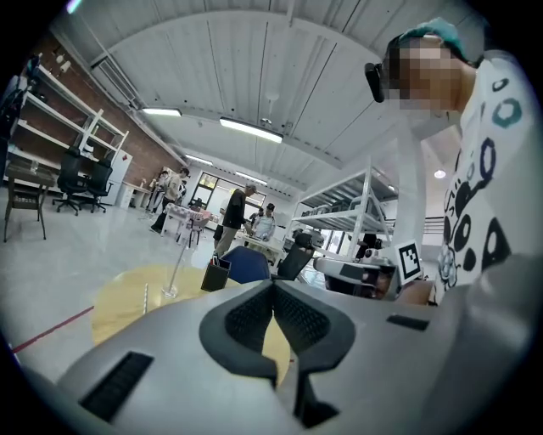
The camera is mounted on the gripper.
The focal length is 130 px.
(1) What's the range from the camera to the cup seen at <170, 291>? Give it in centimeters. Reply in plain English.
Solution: The distance from the camera to the cup seen at <170, 291> is 32.8cm.
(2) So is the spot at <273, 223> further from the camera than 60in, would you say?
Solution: yes
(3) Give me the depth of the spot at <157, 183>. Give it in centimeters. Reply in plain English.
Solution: In camera coordinates, the spot at <157, 183> has a depth of 414.5cm.
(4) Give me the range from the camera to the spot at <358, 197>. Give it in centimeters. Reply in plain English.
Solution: In this image, the depth of the spot at <358, 197> is roughly 128.2cm.
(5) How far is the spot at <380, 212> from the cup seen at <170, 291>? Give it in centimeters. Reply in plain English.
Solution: The cup seen at <170, 291> lies at a distance from the spot at <380, 212> of about 158.2cm.
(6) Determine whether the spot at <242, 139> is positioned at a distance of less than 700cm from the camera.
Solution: yes
